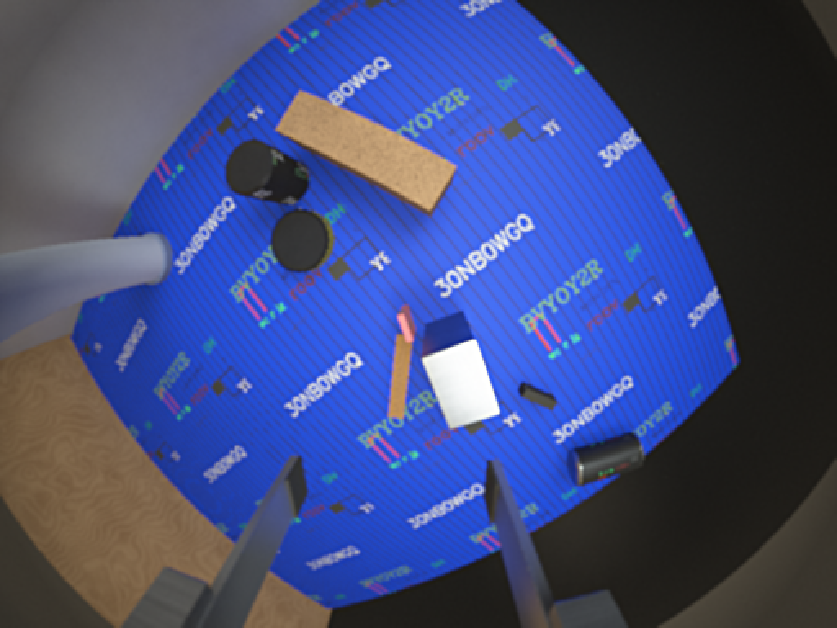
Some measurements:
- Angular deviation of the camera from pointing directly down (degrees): 12
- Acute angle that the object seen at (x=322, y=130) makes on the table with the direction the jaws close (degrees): 31
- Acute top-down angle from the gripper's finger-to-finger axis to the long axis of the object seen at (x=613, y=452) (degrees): 11
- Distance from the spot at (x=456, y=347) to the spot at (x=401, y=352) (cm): 16.4
